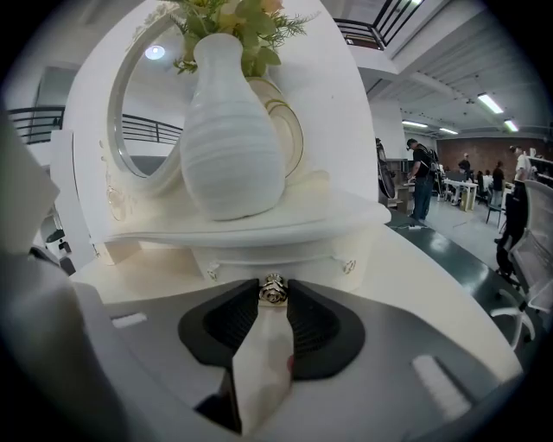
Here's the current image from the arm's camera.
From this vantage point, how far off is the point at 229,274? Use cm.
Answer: 11.4
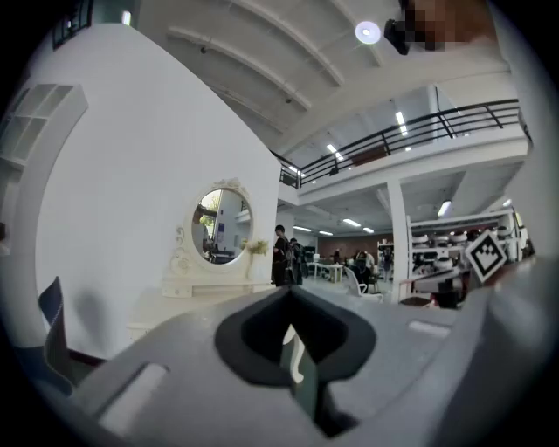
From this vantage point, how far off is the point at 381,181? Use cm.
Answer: 234.0
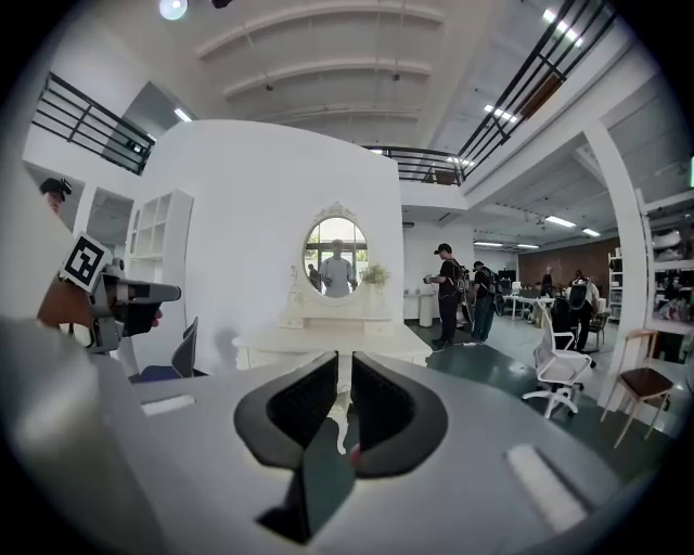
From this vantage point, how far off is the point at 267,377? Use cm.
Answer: 7.1
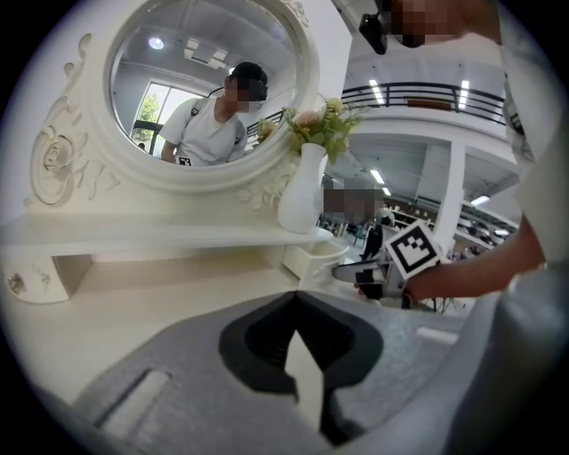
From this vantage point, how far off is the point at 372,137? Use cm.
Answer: 219.5
